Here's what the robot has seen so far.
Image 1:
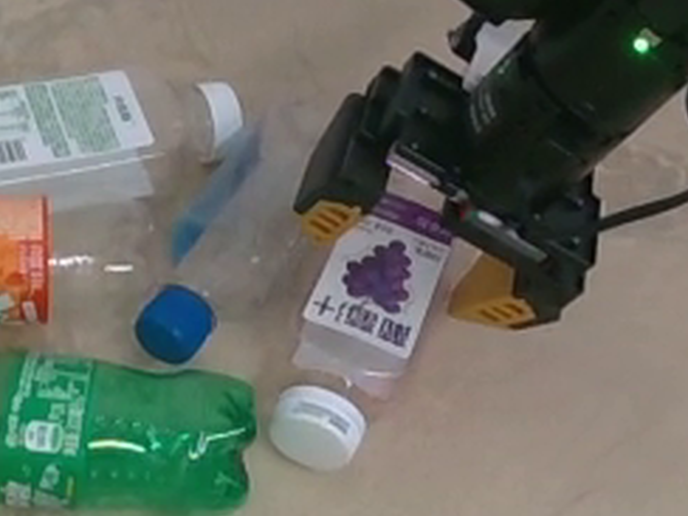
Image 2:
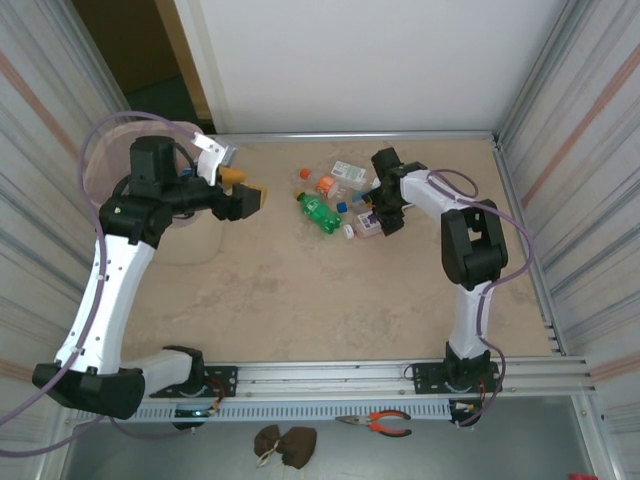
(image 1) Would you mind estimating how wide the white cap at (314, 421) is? To fit around the white cap at (314, 421), the fingers should spread 3.9 centimetres.
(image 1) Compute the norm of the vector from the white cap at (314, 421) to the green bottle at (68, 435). The actual distance between the white cap at (314, 421) and the green bottle at (68, 435) is close to 10.5 centimetres.
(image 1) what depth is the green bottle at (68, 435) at The green bottle at (68, 435) appears at a camera distance of 41.8 centimetres.
